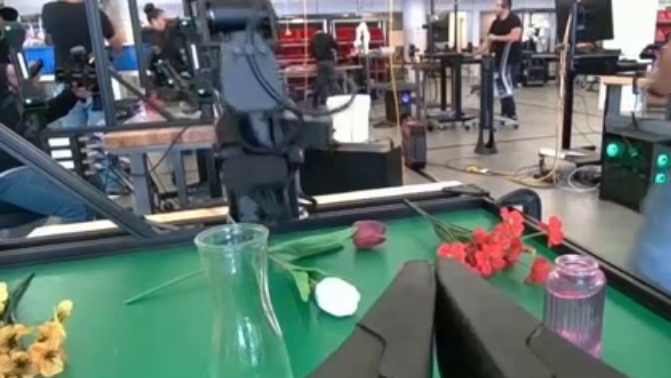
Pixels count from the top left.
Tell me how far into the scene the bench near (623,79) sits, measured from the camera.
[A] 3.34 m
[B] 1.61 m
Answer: A
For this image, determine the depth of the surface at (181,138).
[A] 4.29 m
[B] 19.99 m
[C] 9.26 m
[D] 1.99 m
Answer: D
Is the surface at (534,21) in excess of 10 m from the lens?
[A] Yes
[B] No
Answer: B
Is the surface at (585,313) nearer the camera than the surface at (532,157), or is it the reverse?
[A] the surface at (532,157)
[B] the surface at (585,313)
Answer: B
